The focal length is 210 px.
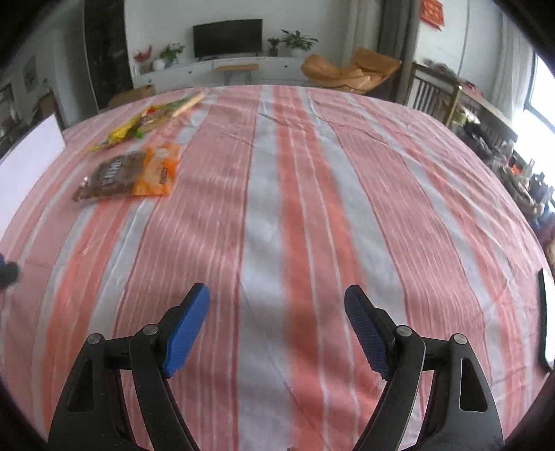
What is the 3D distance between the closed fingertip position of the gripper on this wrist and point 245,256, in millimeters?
29

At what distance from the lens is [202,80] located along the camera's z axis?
6.975ft

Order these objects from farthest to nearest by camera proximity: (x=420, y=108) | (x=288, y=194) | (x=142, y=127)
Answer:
(x=420, y=108) → (x=142, y=127) → (x=288, y=194)

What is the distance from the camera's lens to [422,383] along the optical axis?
8.1cm

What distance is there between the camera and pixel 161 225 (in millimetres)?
154

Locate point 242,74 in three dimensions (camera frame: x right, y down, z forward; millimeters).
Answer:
(-387, -1908, 2092)

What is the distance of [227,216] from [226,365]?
10.4cm

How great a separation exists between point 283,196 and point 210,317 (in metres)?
0.108

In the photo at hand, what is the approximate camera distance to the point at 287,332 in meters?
0.108

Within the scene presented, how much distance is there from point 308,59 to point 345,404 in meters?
2.269

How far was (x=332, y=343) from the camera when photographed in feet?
0.340

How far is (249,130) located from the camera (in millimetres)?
251

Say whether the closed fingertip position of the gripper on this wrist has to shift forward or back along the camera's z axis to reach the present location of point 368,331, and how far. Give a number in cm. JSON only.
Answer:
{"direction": "back", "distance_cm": 5.3}

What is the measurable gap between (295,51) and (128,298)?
2942mm

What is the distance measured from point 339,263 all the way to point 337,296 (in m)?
0.023

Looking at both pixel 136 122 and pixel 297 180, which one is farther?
pixel 136 122

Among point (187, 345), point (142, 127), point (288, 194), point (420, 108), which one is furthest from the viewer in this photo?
point (420, 108)

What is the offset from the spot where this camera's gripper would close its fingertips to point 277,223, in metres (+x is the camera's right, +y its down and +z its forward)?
(0.001, -0.042, 0.026)

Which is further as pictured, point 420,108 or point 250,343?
point 420,108

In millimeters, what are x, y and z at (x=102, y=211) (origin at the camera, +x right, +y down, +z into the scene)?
(-183, -21, 173)

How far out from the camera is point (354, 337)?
105mm

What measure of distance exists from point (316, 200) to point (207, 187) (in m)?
0.094

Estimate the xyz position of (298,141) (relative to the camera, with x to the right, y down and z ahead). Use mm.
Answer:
(27, -104, 234)

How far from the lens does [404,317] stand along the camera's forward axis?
0.110 metres

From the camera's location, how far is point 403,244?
0.145 metres

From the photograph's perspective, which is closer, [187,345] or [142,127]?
[187,345]

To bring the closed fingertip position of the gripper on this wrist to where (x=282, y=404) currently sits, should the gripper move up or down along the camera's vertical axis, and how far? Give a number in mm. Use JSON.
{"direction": "down", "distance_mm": 53}
